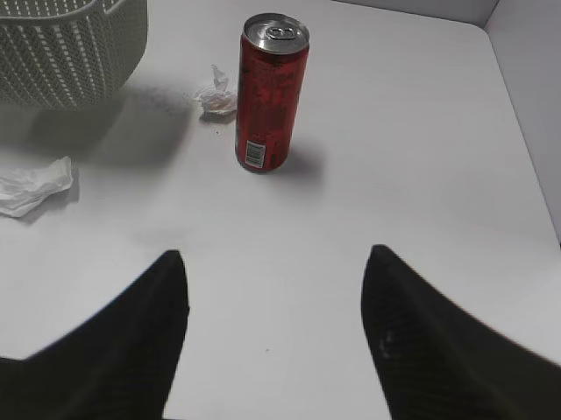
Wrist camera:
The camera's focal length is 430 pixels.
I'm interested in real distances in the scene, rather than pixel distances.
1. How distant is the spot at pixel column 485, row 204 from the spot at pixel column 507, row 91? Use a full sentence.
The real-world distance between the spot at pixel column 507, row 91 and the spot at pixel column 485, row 204 is approximately 209 mm.
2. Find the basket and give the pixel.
column 71, row 45
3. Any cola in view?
Yes.
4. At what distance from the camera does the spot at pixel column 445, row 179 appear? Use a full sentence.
Relative to the camera, the spot at pixel column 445, row 179 sits at a depth of 469 mm.
